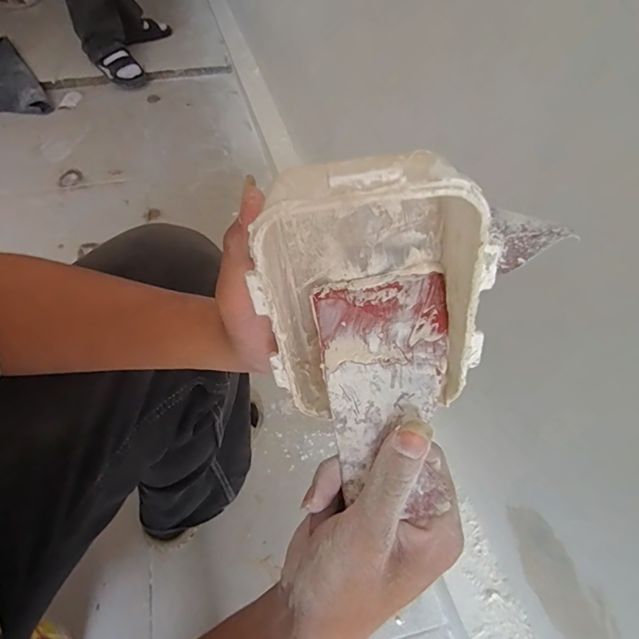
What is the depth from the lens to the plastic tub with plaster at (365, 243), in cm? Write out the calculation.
Opposite edges: (328, 163), (328, 418)
Real size across the line of sight ≈ 12.8 cm
Apparent size = 418 − 163 = 255 px
Focal length ≈ 430 px
Depth = focal length × real size / apparent size = 430 × 12.8 / 255 = 21.6 cm
